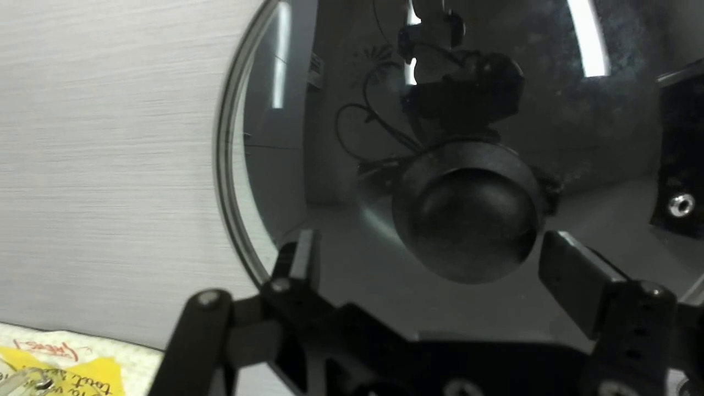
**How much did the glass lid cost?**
I can't tell the lid's price from the photo.

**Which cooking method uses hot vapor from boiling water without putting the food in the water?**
Steaming.

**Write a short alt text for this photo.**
A black gripper reaches toward the round black knob of a glass lid on a pale, wood-grained surface.

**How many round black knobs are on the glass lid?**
Just one.

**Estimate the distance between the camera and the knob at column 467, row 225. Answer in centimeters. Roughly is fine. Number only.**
15

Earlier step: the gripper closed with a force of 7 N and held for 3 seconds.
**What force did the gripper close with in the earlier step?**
It closed with a force of 7 N.

